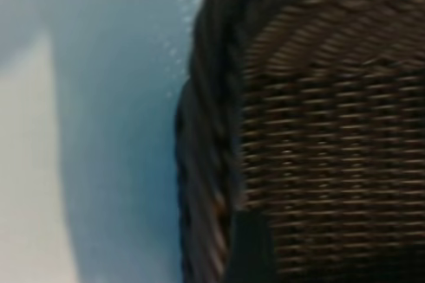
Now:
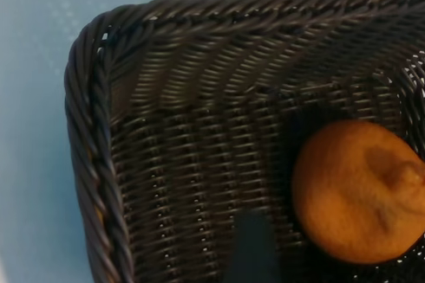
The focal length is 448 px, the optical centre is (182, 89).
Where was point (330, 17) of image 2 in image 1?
out of view
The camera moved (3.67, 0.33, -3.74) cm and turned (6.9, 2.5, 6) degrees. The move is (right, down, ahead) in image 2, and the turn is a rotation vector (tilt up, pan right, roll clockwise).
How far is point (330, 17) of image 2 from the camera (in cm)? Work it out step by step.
Same point in image 1: out of view, so can't triangulate
Depth by eye ≈ 18.8 cm
